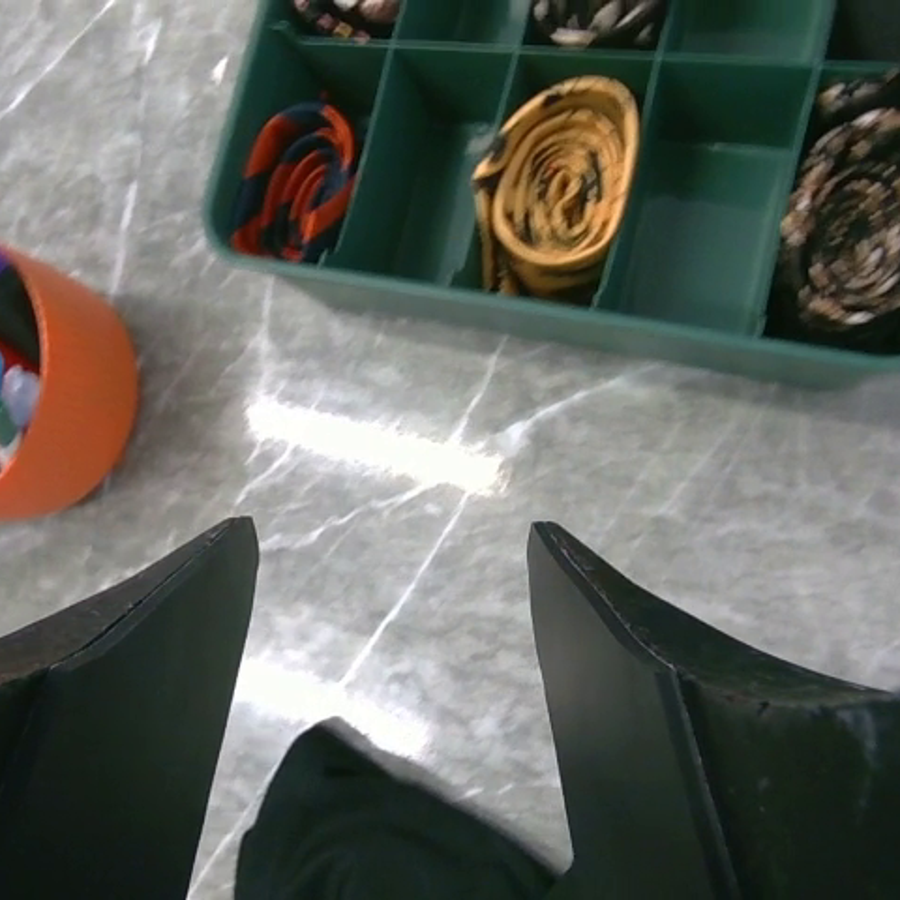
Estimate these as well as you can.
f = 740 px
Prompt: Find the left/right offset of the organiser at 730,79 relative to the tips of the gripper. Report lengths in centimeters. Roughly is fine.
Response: 13 to the right

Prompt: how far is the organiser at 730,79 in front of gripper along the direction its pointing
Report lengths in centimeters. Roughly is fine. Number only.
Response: 22

